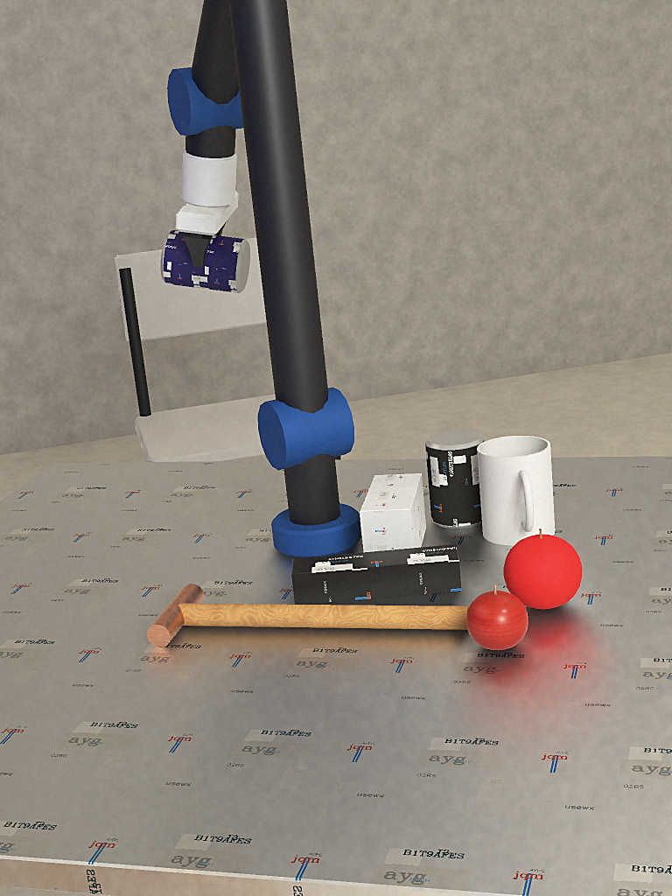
- camera-to-mug at (515, 488) distance: 163 centimeters.
- distance from camera to the hammer at (297, 616): 146 centimeters.
- the can at (216, 269) camera depth: 184 centimeters.
- range the hammer at (297, 616) to the mug at (515, 488): 33 centimeters.
